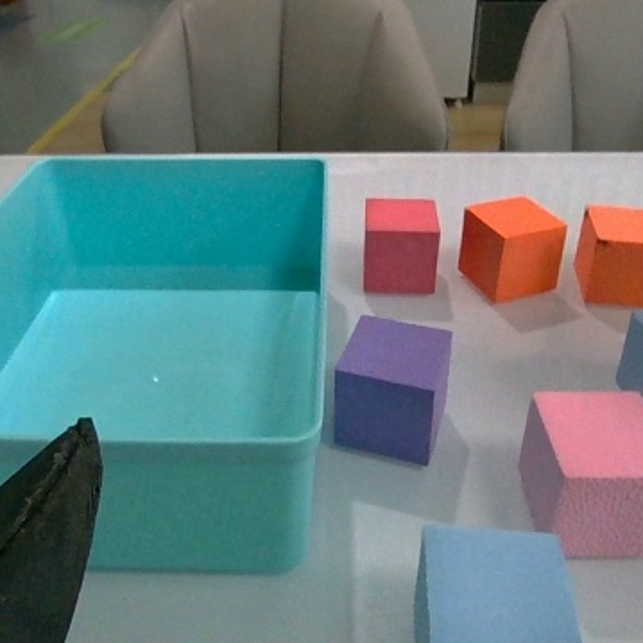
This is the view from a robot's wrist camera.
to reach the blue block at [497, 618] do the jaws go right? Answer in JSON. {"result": true}
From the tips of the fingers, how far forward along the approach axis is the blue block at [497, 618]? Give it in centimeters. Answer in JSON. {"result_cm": 9.2}
